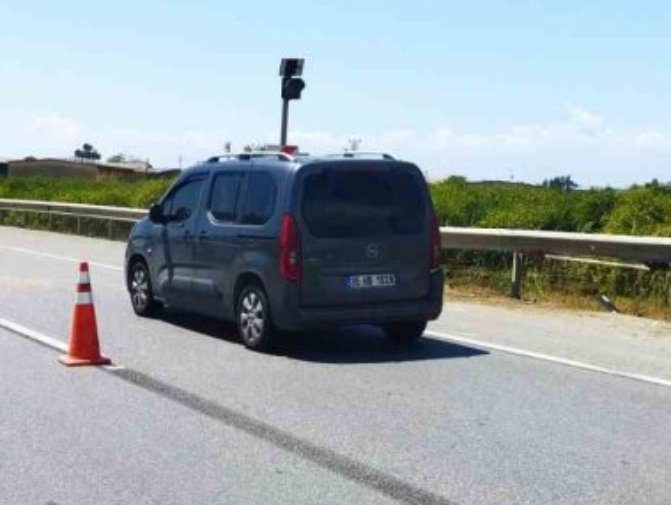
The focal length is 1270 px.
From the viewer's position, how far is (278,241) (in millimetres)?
11009

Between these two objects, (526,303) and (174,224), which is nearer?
(174,224)

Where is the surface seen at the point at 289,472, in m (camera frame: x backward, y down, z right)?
(-6.70, 1.15, -0.24)

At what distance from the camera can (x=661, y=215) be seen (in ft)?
58.9

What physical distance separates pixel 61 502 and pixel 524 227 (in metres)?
14.3

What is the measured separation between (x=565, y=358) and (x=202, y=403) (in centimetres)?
360

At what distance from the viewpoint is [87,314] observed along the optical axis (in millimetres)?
10363

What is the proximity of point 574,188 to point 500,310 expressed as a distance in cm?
668

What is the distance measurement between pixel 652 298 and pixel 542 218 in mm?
3931

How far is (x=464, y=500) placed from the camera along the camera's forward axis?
6161 mm

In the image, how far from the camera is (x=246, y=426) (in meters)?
7.89

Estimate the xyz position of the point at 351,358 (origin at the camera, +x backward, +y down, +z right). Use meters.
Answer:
(-10.94, 0.91, 0.13)

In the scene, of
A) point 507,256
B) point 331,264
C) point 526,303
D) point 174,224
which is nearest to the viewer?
point 331,264

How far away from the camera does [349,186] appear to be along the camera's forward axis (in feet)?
36.8

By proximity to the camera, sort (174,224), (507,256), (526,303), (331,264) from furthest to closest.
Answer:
(507,256) → (526,303) → (174,224) → (331,264)

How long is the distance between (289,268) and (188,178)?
2496 millimetres

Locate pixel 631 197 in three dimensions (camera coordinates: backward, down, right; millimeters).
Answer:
(-18612, -793, 4228)

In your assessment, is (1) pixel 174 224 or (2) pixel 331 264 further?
(1) pixel 174 224

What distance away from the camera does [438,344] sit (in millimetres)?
11787

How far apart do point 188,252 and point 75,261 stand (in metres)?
9.59

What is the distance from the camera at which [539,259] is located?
1790 centimetres

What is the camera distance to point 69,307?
1441 cm
